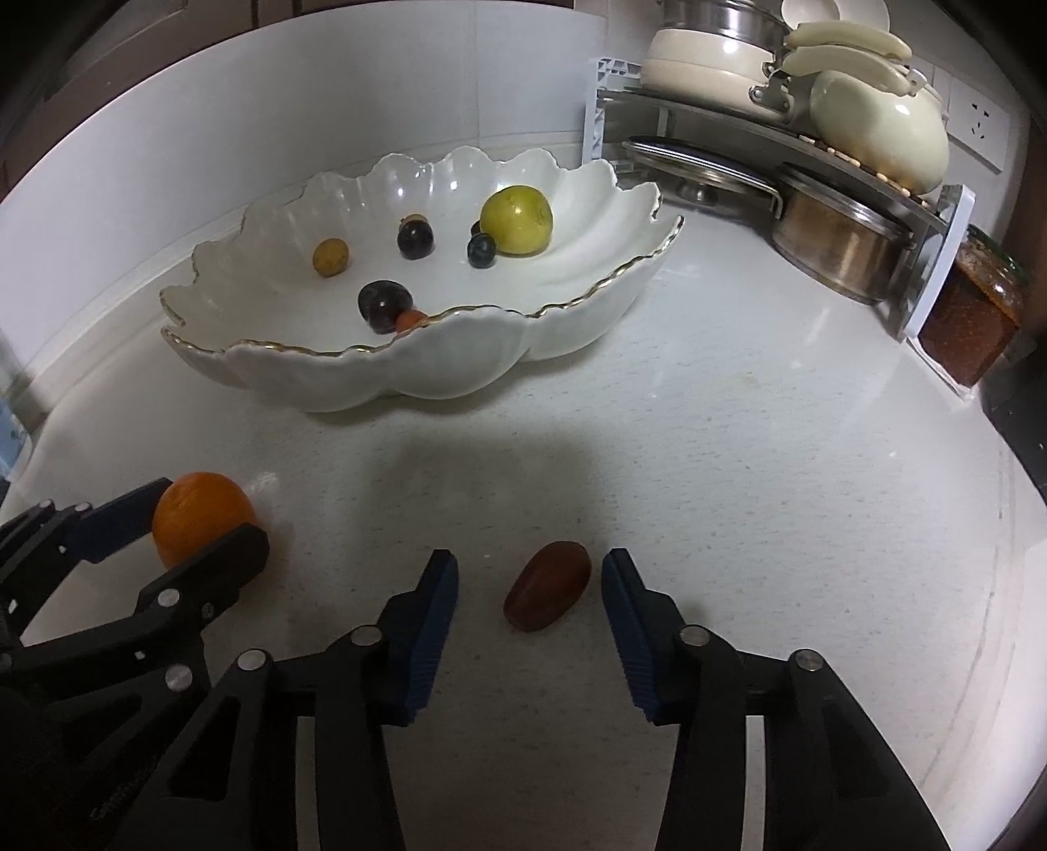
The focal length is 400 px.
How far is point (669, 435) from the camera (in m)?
0.165
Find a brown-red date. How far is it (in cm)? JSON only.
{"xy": [548, 595], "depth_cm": 11.2}
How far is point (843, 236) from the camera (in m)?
0.238
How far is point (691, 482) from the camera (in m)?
0.151
